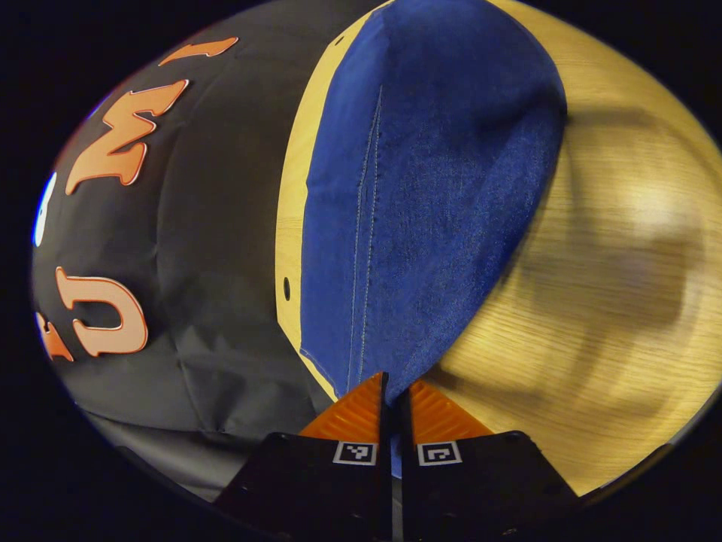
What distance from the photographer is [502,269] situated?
0.090 meters

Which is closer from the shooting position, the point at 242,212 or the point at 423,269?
the point at 423,269

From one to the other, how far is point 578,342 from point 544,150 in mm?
91

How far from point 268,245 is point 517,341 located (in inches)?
21.27

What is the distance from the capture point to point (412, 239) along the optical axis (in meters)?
0.133

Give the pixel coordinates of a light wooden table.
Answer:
[624, 301]

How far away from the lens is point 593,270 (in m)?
0.059

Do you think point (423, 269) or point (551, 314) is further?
point (423, 269)

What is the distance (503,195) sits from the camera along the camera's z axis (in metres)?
0.081

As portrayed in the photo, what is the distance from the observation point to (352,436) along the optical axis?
68 mm

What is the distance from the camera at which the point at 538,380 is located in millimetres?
77

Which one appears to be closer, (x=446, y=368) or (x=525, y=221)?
(x=525, y=221)

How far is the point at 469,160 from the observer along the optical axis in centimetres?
9.5

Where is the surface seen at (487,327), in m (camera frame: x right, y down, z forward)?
(0.062, 0.032, 0.104)

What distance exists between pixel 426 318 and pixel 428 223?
5.8cm

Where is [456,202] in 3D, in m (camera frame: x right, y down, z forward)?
(0.046, -0.038, 0.105)

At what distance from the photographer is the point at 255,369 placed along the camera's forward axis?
54.1 cm

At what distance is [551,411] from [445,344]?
7.2cm
